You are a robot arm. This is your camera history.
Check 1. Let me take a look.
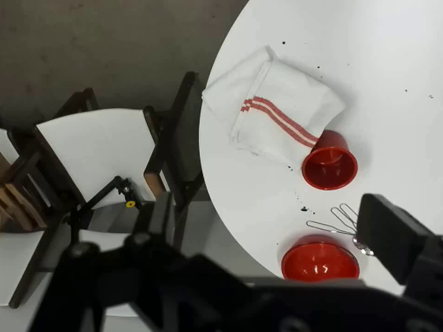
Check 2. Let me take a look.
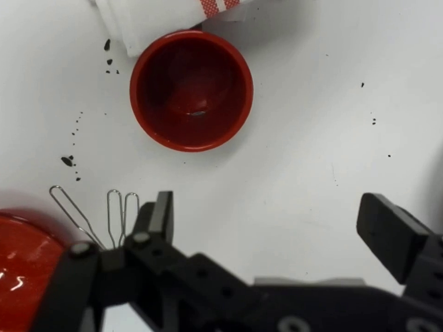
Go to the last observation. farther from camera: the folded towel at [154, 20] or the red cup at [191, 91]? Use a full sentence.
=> Of the folded towel at [154, 20] and the red cup at [191, 91], the one farther from the camera is the red cup.
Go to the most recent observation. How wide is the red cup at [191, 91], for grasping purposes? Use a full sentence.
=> From the image, the width of the red cup at [191, 91] is estimated at 92 millimetres.
